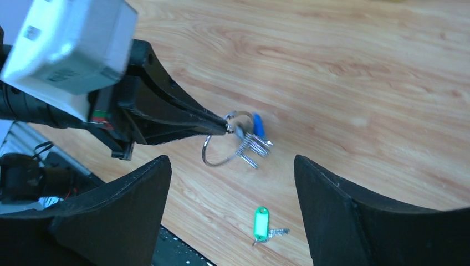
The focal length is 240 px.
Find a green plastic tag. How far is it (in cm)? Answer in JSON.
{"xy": [261, 213], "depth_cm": 36.4}
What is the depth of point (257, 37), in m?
0.43
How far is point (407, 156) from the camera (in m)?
0.31
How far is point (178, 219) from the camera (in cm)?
41.9
